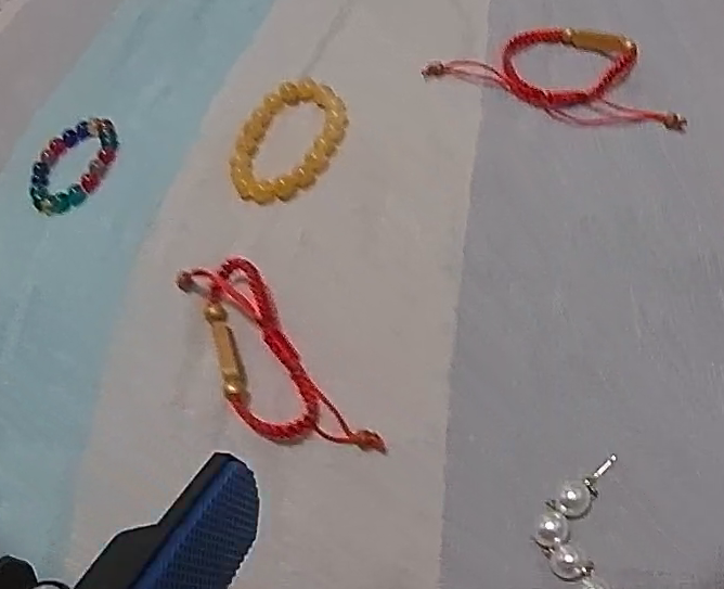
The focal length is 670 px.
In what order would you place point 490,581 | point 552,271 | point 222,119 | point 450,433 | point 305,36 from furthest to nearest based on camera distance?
point 305,36
point 222,119
point 552,271
point 450,433
point 490,581

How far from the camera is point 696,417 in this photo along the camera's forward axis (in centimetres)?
20.0

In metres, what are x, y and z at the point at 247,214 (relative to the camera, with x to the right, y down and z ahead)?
(-0.052, -0.035, 0.297)

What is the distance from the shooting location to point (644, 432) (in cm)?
20.3

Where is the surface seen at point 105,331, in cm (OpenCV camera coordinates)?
(-11.5, 1.6, 28.2)

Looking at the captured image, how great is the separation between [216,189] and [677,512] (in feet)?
0.791

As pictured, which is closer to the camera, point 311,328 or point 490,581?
point 490,581

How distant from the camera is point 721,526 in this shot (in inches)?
7.07

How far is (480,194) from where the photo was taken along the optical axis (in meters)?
0.272

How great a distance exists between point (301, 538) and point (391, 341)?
0.078 metres

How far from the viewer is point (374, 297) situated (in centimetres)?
25.7

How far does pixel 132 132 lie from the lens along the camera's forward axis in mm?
356

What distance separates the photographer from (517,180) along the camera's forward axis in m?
0.271

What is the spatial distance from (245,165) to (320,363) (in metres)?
0.115

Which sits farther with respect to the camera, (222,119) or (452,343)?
(222,119)

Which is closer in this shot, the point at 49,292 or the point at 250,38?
the point at 49,292

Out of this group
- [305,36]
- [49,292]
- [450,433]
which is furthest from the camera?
[305,36]

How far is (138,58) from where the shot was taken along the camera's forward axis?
40.9 cm

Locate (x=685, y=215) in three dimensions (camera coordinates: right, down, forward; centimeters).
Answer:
(12.8, -3.2, 24.3)

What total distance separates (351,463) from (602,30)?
0.257 metres

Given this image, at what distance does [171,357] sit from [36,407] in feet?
0.244

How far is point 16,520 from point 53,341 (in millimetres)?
83

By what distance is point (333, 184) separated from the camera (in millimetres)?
295
